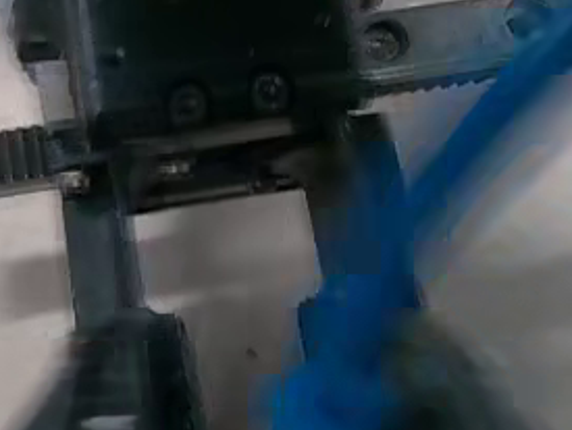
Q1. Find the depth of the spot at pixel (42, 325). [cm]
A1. 14 centimeters from the camera.

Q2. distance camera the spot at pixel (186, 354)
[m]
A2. 0.10 meters.

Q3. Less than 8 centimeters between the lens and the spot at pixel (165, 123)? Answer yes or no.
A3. No

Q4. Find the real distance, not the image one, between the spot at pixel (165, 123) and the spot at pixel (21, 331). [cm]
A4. Just about 6 centimeters.

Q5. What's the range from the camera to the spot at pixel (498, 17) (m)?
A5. The spot at pixel (498, 17) sits about 0.13 meters away.

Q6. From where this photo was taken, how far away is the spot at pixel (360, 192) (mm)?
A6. About 112 millimeters from the camera.

